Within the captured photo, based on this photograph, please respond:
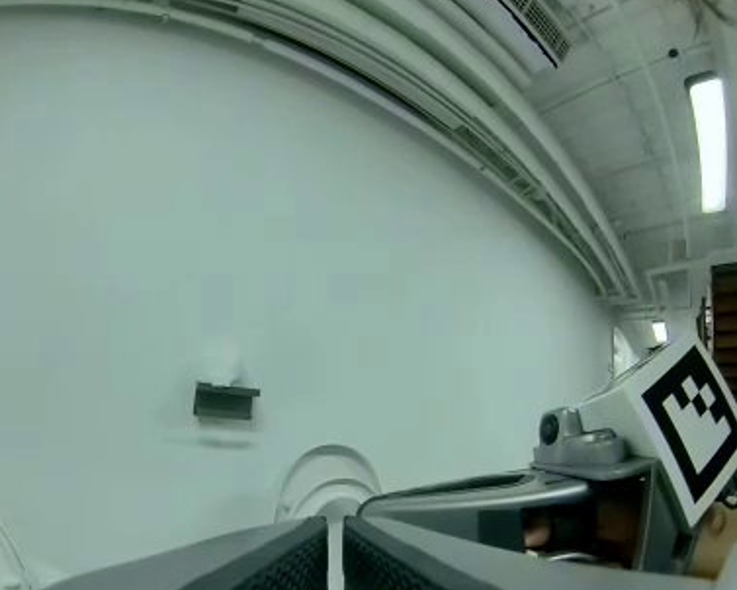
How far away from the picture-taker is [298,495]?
2.020 feet

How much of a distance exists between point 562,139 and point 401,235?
145.3cm

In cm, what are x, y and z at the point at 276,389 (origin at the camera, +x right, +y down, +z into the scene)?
(-28.7, 29.1, 85.6)

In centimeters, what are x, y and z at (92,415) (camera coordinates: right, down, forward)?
(-71.9, 27.6, 53.0)

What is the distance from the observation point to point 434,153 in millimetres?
1690

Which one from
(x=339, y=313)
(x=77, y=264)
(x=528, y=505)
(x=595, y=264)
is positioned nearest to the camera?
(x=528, y=505)

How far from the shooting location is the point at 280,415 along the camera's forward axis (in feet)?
2.76

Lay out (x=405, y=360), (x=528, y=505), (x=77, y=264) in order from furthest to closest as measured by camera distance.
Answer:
(x=405, y=360), (x=77, y=264), (x=528, y=505)

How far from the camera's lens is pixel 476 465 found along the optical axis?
133.6cm

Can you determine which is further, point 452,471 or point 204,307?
point 452,471

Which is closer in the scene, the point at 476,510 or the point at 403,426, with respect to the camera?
the point at 476,510

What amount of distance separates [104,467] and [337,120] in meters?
1.57

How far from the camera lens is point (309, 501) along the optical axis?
595 mm

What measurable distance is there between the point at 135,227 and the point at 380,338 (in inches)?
36.08

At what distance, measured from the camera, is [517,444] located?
1611 millimetres

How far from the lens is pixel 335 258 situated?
111.0 centimetres

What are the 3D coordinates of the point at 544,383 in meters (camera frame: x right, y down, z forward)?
(1.293, 0.585, 1.949)

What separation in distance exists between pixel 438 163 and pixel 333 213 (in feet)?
2.85

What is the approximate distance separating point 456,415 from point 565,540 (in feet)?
4.42

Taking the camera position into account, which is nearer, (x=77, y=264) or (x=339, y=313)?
(x=77, y=264)

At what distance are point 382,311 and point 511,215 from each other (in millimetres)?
1463

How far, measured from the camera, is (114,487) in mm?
501

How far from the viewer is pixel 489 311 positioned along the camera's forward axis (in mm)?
1642
